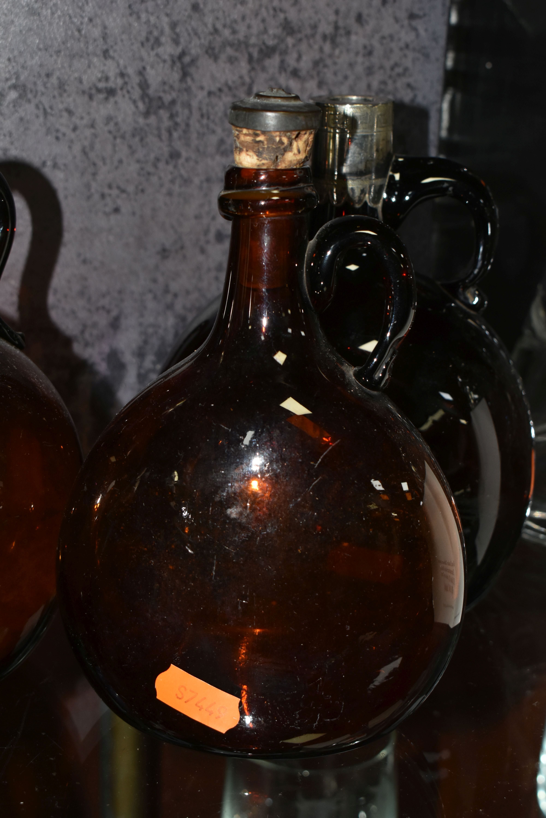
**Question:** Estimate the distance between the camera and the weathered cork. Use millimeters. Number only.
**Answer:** 377

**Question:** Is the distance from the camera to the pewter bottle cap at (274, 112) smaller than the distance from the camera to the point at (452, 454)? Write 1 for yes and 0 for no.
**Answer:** 1

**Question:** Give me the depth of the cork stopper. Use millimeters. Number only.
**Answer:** 373

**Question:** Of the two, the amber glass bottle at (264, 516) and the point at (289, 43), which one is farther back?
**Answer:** point at (289, 43)

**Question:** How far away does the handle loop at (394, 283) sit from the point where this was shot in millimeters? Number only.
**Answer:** 400

